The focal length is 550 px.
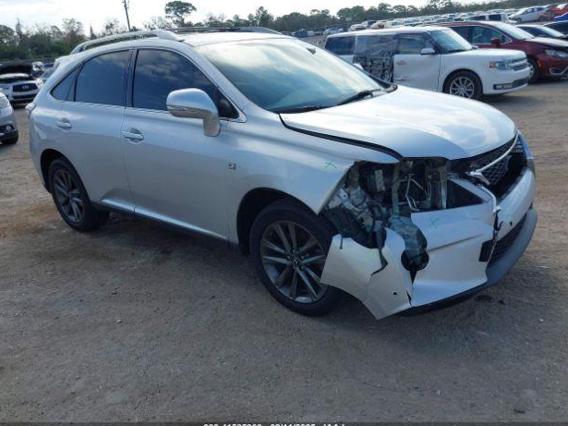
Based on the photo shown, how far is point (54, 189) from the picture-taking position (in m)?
5.85

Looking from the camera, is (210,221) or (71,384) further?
(210,221)

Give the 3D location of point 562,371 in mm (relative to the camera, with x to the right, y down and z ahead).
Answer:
(1526, 869, 2986)

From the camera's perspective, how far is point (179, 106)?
373 centimetres

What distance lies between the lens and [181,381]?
3200mm

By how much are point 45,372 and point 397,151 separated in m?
2.54

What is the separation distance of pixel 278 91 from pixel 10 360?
102 inches

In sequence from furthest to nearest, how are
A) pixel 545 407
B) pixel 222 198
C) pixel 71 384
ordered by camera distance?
pixel 222 198 → pixel 71 384 → pixel 545 407

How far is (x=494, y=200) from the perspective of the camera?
127 inches

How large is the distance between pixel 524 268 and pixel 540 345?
104 centimetres

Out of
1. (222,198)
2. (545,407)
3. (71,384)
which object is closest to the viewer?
(545,407)

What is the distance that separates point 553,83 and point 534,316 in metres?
13.6

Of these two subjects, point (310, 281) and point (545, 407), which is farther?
point (310, 281)

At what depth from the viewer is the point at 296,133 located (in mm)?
3459

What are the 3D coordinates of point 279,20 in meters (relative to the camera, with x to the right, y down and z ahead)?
(-0.66, -27.22, 77.29)

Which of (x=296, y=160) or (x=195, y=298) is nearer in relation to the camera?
(x=296, y=160)

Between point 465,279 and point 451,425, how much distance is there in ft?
2.76

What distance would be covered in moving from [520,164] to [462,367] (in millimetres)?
1664

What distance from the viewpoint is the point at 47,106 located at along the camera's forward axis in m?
5.58

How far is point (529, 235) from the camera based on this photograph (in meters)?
3.77

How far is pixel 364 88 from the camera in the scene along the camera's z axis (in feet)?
14.8

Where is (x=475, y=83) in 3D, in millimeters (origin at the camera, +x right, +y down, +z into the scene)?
(4147, -2805, 11837)

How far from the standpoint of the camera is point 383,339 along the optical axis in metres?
3.44
